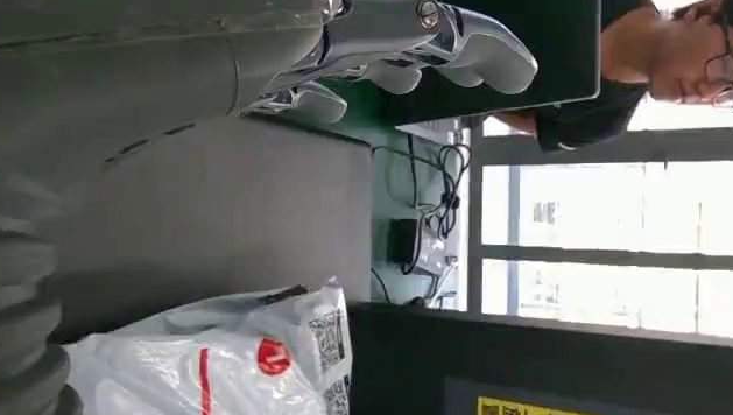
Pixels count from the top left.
[request] What depth does the camera see pixel (197,279) at? Round it. Don't use digits.
[reply] Twenty-seven centimetres.
[request] Give me the range from the camera to pixel (612,368). Round it. Don't use digits.
[reply] Thirty centimetres.
[request] What distance is there between pixel (232,391) and pixel (485,342)? Round it. Don't use digits.
[reply] Nineteen centimetres.
[request] Who's farther from the camera here, pixel (485,342) or pixel (232,391)?
[reply] Pixel (485,342).
[request] Tell me how far into the scene pixel (409,377) sits, measured from the camera. Round it. Don't use digits.
[reply] Thirty-six centimetres.
[request] How far into the scene is pixel (376,399), counting from the camera? Round it. Don't use digits.
[reply] Thirty-seven centimetres.
[request] Let me know the depth of pixel (656,377). Round it. Don't use digits.
[reply] Twenty-nine centimetres.
[request] In the actual world, pixel (409,377) is how far from pixel (656,377)? Round it. Don't use digits.
[reply] Seventeen centimetres.
